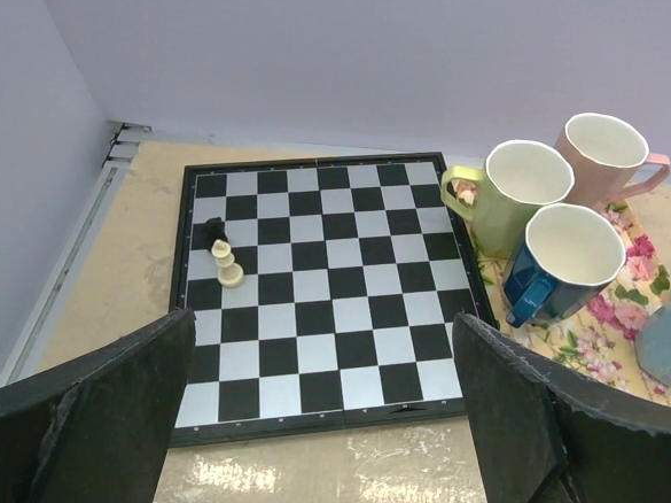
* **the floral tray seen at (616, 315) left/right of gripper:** Right.
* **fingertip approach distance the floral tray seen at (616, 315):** 176 mm.
